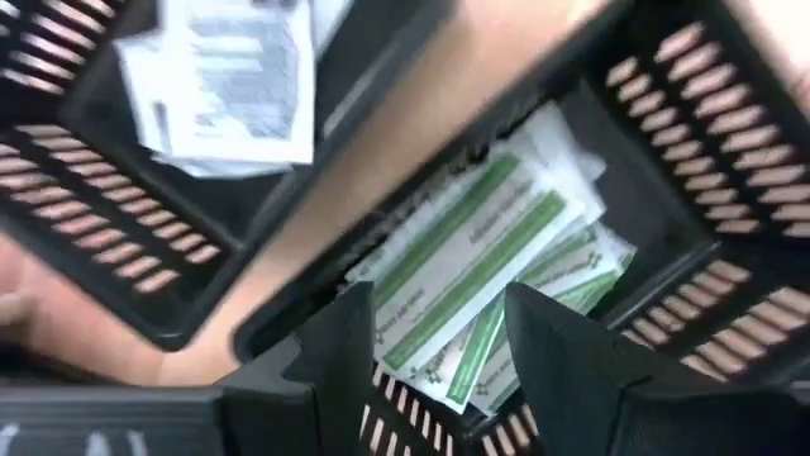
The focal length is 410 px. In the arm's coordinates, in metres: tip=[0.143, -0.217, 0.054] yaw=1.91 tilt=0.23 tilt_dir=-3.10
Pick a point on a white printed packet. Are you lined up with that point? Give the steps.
White printed packet: at (468, 252)
Spot straight below the gripper: (428, 270)
Gap right in the image ≈ 0.014 m
Gap up in the image ≈ 0.007 m
Image right, in the arm's axes = (cos(yaw), sin(yaw)) = (cos(1.91), sin(1.91)) = (-0.333, 0.943)
Image up, in the arm's axes = (-sin(yaw), cos(yaw)) = (-0.943, -0.333)
Move = gap right × image right + gap up × image up = 0.014 × (-0.333, 0.943) + 0.007 × (-0.943, -0.333) = (-0.011, 0.011) m
Target = tip + move = (0.143, -0.217) + (-0.011, 0.011) = (0.132, -0.206) m
Length of the move = √((-0.011)² + 0.011²) = 0.016 m
Lined up (within 0.02 m)? 0.016 < 0.02, so yes
